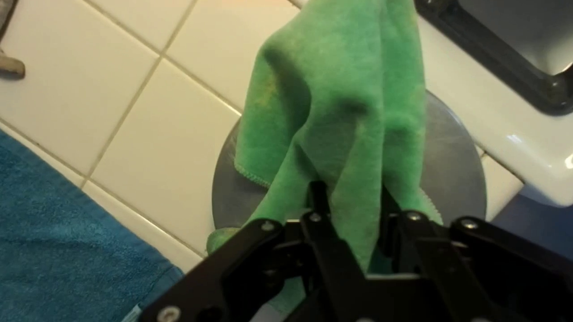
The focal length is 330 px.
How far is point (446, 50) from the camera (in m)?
0.227
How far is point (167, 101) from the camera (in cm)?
24.1
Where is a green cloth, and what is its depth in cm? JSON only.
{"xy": [333, 130], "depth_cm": 14.5}
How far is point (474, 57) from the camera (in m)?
0.226
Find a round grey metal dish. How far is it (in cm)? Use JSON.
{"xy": [237, 199], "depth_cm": 21.8}
